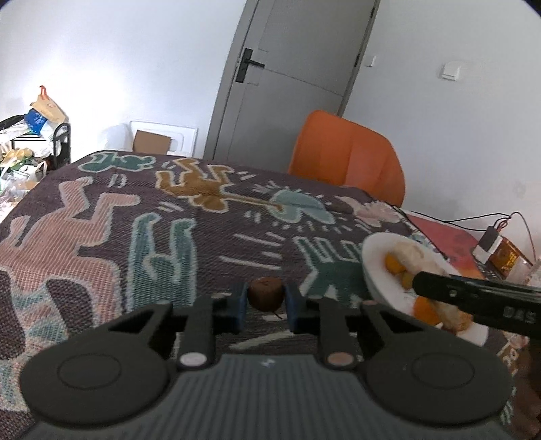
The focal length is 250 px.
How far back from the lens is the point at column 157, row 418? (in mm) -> 36 millimeters
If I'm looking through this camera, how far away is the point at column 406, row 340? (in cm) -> 6.2 centimeters
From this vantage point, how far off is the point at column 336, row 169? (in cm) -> 80.9 centimeters
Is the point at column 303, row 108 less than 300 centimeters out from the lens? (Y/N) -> Y
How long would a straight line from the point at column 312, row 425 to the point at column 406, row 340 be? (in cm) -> 4.1 centimeters
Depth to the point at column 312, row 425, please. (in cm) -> 3.8 centimeters
